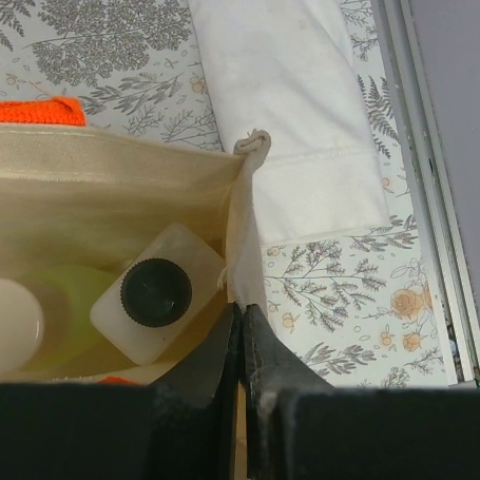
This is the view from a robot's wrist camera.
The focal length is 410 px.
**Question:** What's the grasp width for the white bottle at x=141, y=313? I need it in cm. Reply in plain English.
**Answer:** I'd estimate 4.3 cm.

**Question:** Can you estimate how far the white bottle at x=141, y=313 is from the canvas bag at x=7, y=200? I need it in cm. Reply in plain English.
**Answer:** It comes to 8.5 cm.

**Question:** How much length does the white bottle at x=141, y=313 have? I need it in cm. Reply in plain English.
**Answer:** Around 7.3 cm long.

